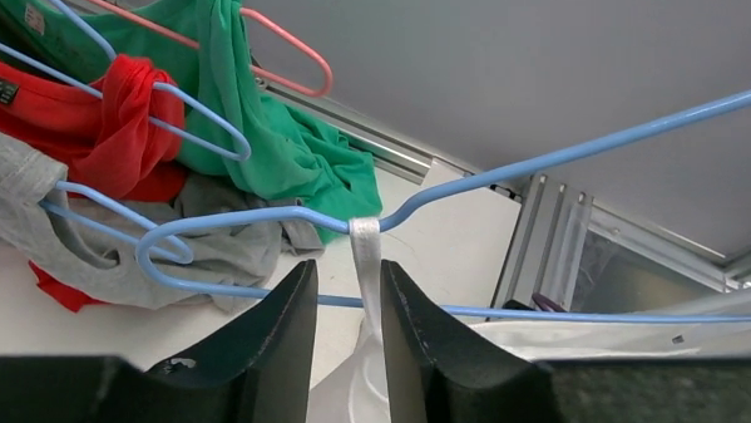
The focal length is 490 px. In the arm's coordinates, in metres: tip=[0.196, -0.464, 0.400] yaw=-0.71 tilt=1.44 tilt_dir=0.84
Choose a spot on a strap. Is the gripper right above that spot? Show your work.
Strap: at (367, 250)
Spot straight below the gripper: (347, 271)
Gap right in the image: about 0.005 m
Gap up in the image: about 0.003 m
Image right, in the arm's axes = (cos(yaw), sin(yaw)) = (cos(-0.71), sin(-0.71)) = (0.758, -0.652)
Image up, in the arm's axes = (-sin(yaw), cos(yaw)) = (0.652, 0.758)
Move = gap right * image right + gap up * image up = 0.005 * (0.758, -0.652) + 0.003 * (0.652, 0.758) = (0.006, -0.001) m
Goal = tip + move = (0.196, -0.464) + (0.006, -0.001) = (0.202, -0.465) m
Distance to move = sqrt(0.006^2 + (-0.001)^2) = 0.006 m
Lined up (within 0.02 m)? 0.006 < 0.02, so yes
